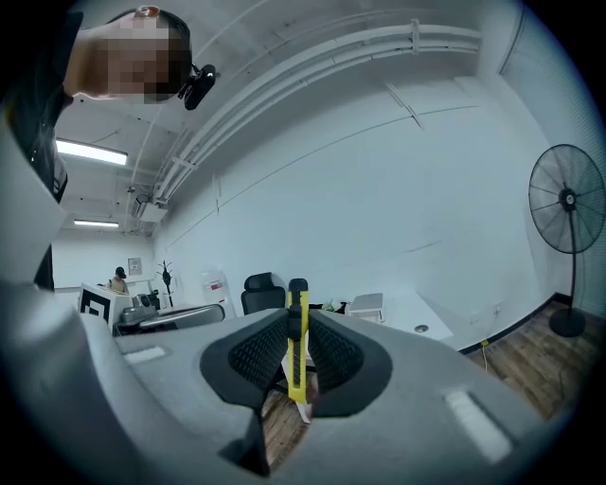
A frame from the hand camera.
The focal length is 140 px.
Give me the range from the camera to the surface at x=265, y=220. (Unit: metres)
About 1.440 m
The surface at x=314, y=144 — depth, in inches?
About 47.9 in
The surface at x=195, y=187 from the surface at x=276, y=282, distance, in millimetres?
About 2221 mm
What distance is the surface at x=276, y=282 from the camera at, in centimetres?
About 138.7 cm
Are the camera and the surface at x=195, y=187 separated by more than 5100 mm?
No
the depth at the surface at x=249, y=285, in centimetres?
About 139.0 cm
